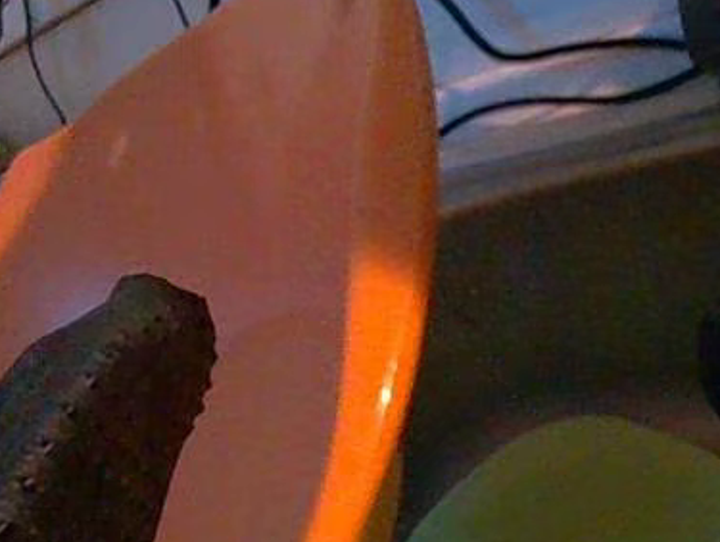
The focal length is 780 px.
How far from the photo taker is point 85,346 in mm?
80

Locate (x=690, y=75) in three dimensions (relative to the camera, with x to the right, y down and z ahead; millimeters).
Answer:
(181, -107, 400)

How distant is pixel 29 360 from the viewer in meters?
0.080

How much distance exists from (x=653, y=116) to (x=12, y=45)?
1.859 ft

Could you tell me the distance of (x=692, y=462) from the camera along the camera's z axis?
0.376m

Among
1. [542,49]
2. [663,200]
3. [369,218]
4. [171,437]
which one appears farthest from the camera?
[542,49]

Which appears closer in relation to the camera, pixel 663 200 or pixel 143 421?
pixel 143 421

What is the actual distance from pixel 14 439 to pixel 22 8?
67.4 centimetres

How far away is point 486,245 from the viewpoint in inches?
16.88

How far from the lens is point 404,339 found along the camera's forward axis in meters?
0.107

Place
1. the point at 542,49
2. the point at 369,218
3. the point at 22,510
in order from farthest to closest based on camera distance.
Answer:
the point at 542,49, the point at 369,218, the point at 22,510

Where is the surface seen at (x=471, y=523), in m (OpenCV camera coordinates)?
(0.062, 0.139, 0.421)

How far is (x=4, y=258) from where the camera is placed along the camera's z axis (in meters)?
0.267

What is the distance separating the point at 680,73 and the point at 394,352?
36.3cm

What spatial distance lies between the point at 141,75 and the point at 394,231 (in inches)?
5.32

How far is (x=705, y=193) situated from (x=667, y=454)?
5.40 inches

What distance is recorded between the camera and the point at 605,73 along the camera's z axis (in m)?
0.432

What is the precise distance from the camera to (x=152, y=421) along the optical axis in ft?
0.275

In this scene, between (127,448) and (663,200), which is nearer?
(127,448)

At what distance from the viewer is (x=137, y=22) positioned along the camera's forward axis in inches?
24.05

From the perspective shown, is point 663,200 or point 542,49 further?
point 542,49

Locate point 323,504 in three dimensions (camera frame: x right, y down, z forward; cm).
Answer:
(-0.5, 2.9, 9.7)

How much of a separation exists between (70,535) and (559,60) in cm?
43.7
